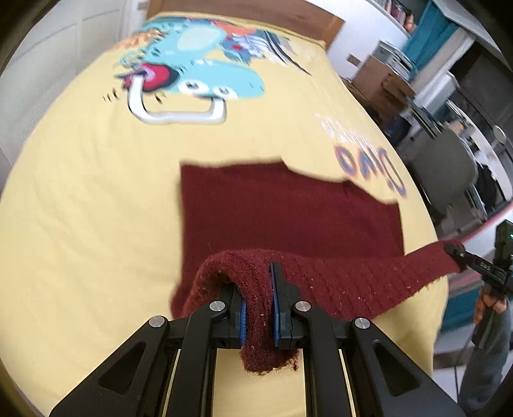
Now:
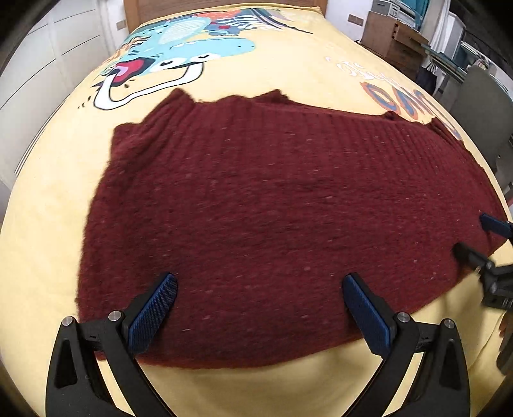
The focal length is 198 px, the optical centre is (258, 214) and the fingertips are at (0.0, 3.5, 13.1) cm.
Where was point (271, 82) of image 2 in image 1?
[274, 142]
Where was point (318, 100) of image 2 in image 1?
[301, 163]
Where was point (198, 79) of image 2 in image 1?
[223, 124]
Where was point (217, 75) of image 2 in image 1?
[237, 125]
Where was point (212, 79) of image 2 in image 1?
[233, 126]
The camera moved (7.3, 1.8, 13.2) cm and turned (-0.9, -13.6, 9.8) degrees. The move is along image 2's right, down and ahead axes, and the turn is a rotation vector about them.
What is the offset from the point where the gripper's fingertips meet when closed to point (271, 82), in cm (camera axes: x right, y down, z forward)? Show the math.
Same point in image 1: (274, 142)
Lens distortion: too large to triangulate
Estimated depth: about 22.5 cm
Right of the camera: about 1.7 cm
Down from the camera: about -17.9 cm
From the fingertips = (right, down, depth) - fingertips = (1.7, -17.9, 22.5) - (0.0, 3.5, 13.1) = (1.7, -21.4, 9.4) cm
Is that point where the fingertips would close? no
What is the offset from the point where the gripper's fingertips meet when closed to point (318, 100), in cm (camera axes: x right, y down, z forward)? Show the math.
Same point in image 1: (301, 163)
Lens distortion: too large to triangulate
Estimated depth: about 20.6 cm
Right of the camera: about 7.3 cm
Down from the camera: about -13.9 cm
From the fingertips = (right, down, depth) - fingertips = (7.3, -13.9, 20.6) - (0.0, 3.5, 13.1) = (7.3, -17.4, 7.5) cm
Is that point where the fingertips would close? no
